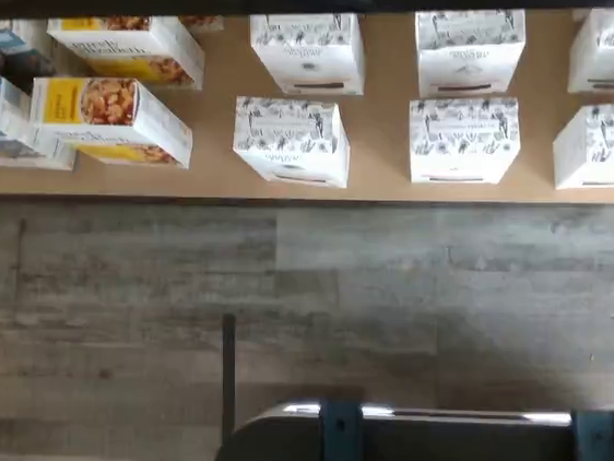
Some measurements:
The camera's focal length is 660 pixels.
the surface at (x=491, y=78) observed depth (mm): 863
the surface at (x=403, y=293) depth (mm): 989
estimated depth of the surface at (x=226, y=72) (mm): 1014
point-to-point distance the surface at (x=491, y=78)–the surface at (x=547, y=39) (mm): 137
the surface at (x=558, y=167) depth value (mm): 869
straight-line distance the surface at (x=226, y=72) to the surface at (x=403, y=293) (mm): 429
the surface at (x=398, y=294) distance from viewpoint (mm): 990
